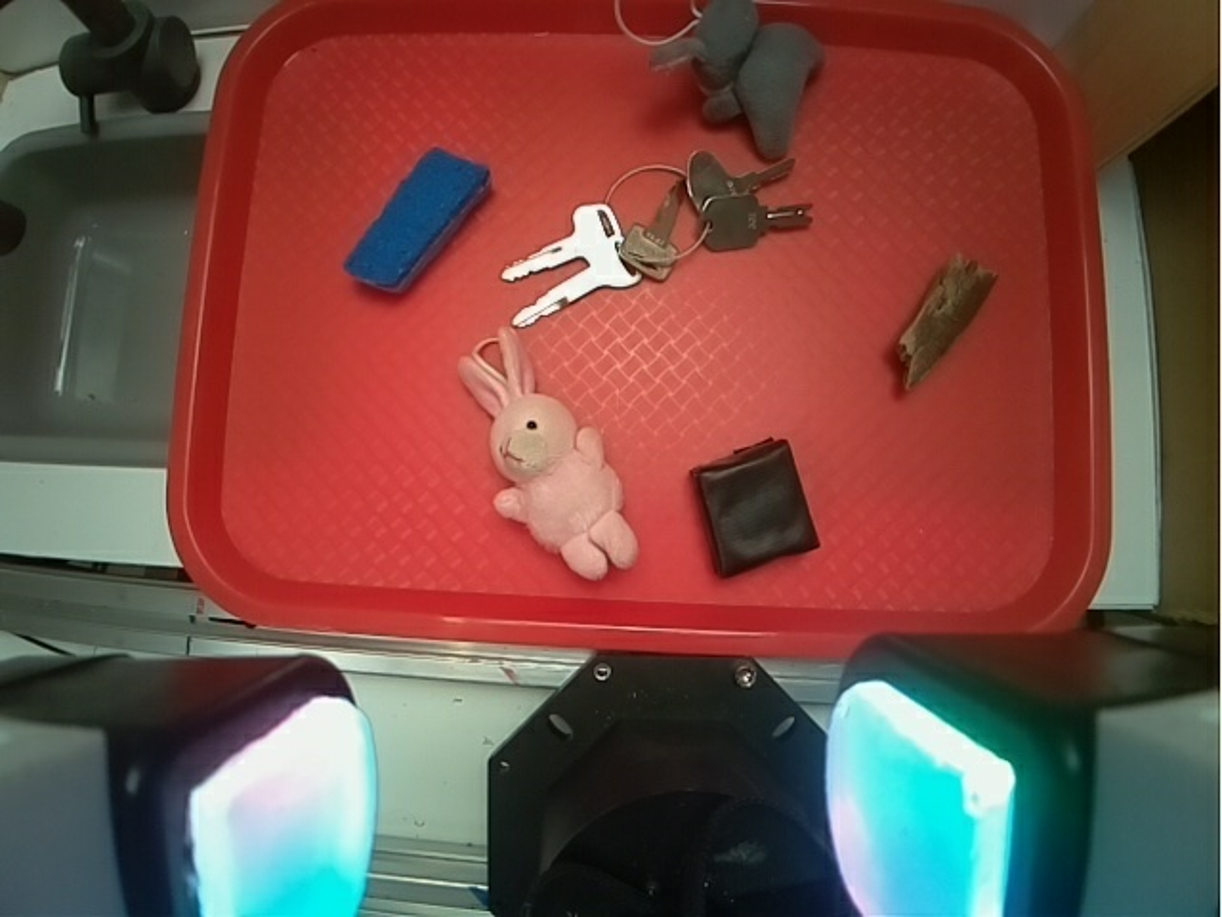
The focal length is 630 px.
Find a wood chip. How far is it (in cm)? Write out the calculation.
Location: (948, 319)
Endpoints: (914, 310), (958, 337)
Apparent span = sqrt((958 - 914)**2 + (337 - 310)**2) = 52 px
Physical span ~ 2.4 cm
Depth = focal length * physical span / apparent span = 630 * 2.4 / 52 = 29.1 cm
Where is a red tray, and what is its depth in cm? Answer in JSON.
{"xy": [287, 553], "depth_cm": 29.1}
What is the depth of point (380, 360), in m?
0.297
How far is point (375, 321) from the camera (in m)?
0.298
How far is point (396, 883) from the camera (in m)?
0.281
